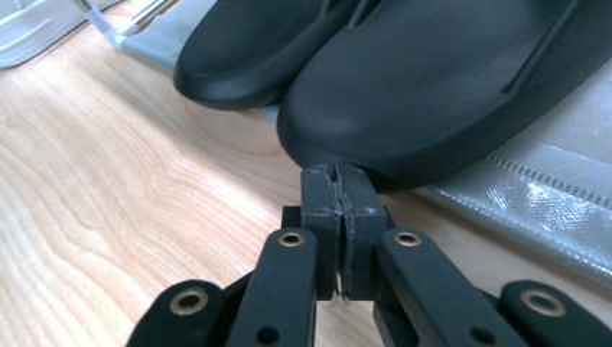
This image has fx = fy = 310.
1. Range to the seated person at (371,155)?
I can't tell, because I don't see any seated person.
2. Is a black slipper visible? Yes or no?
yes
